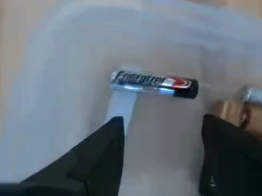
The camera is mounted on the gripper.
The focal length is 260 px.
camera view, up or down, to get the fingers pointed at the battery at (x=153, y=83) The answer is up.
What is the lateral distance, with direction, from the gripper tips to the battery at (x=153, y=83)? I'd say 4 mm to the left.
